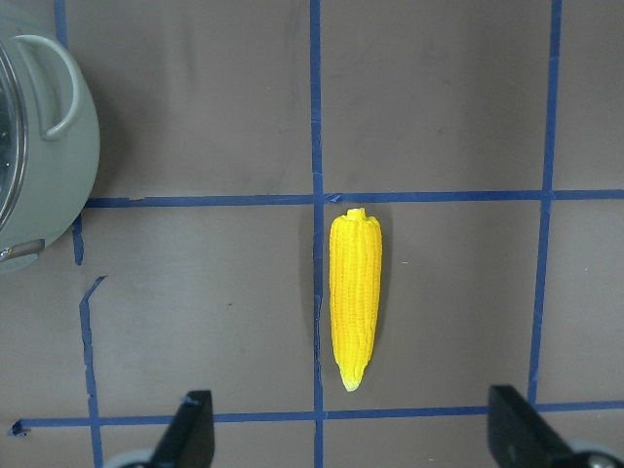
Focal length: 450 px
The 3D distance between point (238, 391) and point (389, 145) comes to 0.307 m.
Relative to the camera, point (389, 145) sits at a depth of 0.456 m.
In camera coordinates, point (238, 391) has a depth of 0.493 m.
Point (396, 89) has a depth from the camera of 0.448 m.
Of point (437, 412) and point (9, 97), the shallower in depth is point (9, 97).
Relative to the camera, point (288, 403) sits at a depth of 0.497 m.
